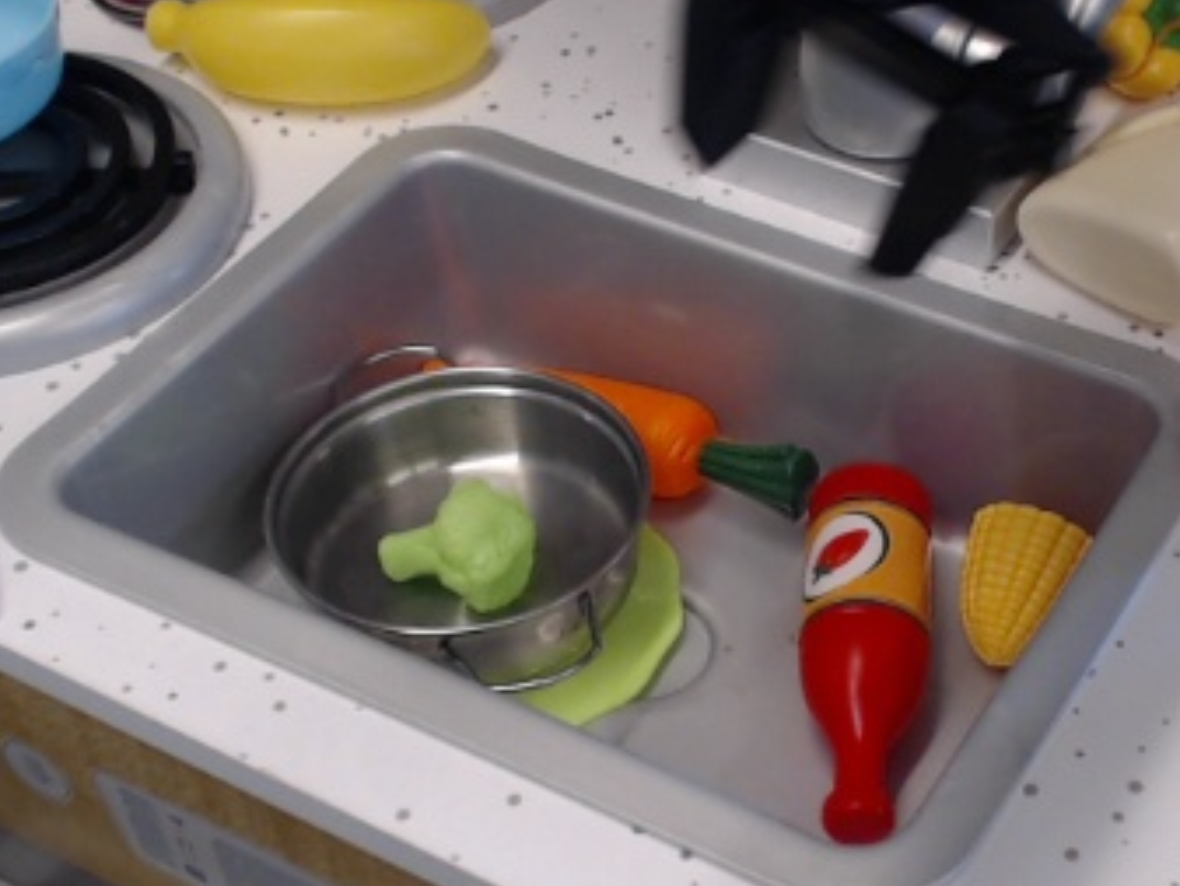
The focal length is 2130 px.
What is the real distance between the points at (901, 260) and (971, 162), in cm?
3.3
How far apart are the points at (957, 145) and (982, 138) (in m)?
0.006
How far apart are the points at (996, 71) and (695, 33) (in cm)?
6.6
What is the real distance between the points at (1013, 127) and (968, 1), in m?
0.028
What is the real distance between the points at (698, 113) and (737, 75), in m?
0.012
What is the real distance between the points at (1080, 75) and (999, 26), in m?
0.019
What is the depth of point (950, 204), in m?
0.442
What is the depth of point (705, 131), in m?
0.464
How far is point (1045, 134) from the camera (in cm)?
43.2
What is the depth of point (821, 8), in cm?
44.1
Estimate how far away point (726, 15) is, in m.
0.442
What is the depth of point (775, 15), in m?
0.448
